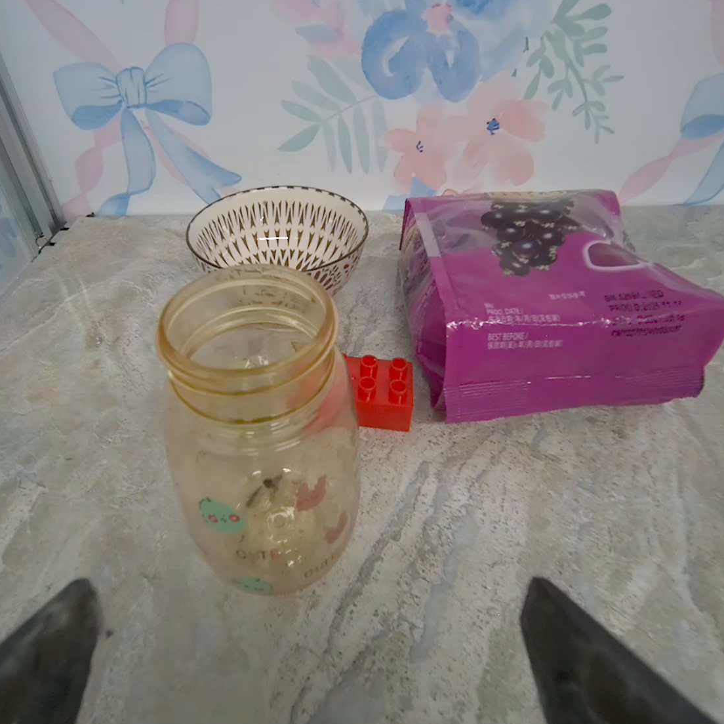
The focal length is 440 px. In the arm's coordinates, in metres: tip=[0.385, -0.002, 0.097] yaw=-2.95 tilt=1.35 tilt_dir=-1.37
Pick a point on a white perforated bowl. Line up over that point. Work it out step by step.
White perforated bowl: at (301, 229)
Spot straight below the gripper: (325, 716)
Offset right in the image ≈ -0.011 m
Offset up in the image ≈ 0.258 m
Image right, in the arm's axes = (cos(yaw), sin(yaw)) = (cos(-2.95), sin(-2.95)) = (-0.982, -0.190)
Image up, in the arm's axes = (-sin(yaw), cos(yaw)) = (0.190, -0.982)
Move = offset right · image right + offset up · image up = -0.011 · (-0.982, -0.190) + 0.258 · (0.190, -0.982) = (0.060, -0.251) m
Target = tip + move = (0.385, -0.002) + (0.060, -0.251) = (0.445, -0.253) m
Length of the move = √(0.060² + (-0.251)²) = 0.258 m
Lined up already (within 0.02 m)? 0.258 ≥ 0.02, so no
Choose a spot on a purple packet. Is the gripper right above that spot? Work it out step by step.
Purple packet: at (551, 321)
Spot straight below the gripper: (325, 716)
Offset right in the image ≈ 0.107 m
Offset up in the image ≈ 0.119 m
Image right, in the arm's axes = (cos(yaw), sin(yaw)) = (cos(-2.95), sin(-2.95)) = (-0.982, -0.190)
Image up, in the arm's axes = (-sin(yaw), cos(yaw)) = (0.190, -0.982)
Move = offset right · image right + offset up · image up = 0.107 · (-0.982, -0.190) + 0.119 · (0.190, -0.982) = (-0.082, -0.137) m
Target = tip + move = (0.385, -0.002) + (-0.082, -0.137) = (0.303, -0.139) m
Length of the move = √((-0.082)² + (-0.137)²) = 0.160 m
Lined up (within 0.02 m)? 0.160 ≥ 0.02, so no
